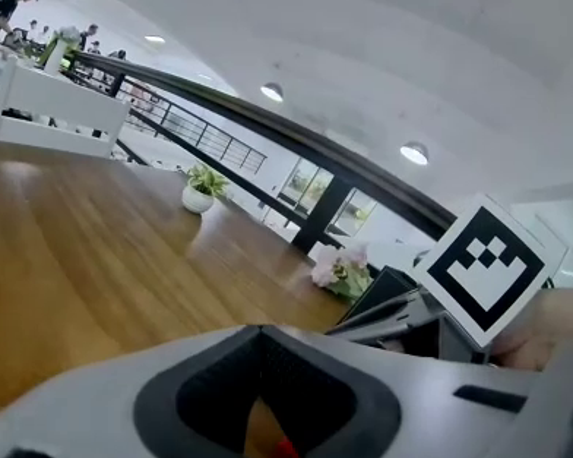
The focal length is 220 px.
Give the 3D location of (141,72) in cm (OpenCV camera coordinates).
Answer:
(-70.2, -78.1, 80.0)

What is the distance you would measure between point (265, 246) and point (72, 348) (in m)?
0.37

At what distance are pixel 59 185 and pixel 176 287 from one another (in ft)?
0.71

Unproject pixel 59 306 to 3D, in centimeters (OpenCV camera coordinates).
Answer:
(-15.5, 5.7, 10.3)

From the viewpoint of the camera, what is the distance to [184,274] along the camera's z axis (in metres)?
0.23

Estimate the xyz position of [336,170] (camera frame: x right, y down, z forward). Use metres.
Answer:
(0.137, -0.156, 0.580)

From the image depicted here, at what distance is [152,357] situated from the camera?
0.07m

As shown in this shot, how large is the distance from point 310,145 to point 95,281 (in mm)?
575

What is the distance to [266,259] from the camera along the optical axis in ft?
1.28

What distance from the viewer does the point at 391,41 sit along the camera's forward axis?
8.699ft

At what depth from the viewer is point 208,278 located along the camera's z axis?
0.25 meters

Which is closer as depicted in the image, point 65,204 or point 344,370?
point 344,370

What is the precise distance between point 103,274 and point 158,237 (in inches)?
4.09

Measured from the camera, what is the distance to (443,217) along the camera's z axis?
0.50 m

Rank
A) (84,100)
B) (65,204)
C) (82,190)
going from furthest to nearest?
(84,100)
(82,190)
(65,204)

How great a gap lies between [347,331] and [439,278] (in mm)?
104

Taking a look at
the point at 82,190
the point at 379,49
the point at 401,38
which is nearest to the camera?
the point at 82,190

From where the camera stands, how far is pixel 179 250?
258 mm

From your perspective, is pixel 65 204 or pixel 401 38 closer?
pixel 65 204

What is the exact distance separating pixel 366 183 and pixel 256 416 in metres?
0.54

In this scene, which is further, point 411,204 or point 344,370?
point 411,204

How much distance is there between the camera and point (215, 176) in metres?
0.38

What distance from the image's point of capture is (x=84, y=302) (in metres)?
0.12
